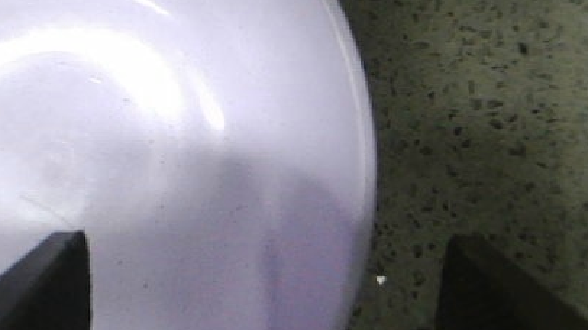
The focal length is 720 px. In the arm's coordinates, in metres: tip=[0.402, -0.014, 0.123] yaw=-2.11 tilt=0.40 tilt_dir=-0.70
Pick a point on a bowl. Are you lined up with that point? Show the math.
Bowl: pixel (73, 29)
Spot straight below the gripper: (255, 253)
Offset right in the picture ≈ -0.044 m
Offset up in the picture ≈ 0.050 m
Picture right, in the arm's axes = (cos(yaw), sin(yaw)) = (cos(-2.11), sin(-2.11)) = (-0.513, -0.858)
Picture up, in the arm's axes = (-sin(yaw), cos(yaw)) = (0.858, -0.513)
Move = offset right × picture right + offset up × picture up = -0.044 × (-0.513, -0.858) + 0.050 × (0.858, -0.513) = (0.065, 0.012) m
Goal = tip + move = (0.402, -0.014) + (0.065, 0.012) = (0.467, -0.002) m
Length of the move = √(0.065² + 0.012²) = 0.066 m
Lined up (within 0.02 m)? 0.066 ≥ 0.02, so no
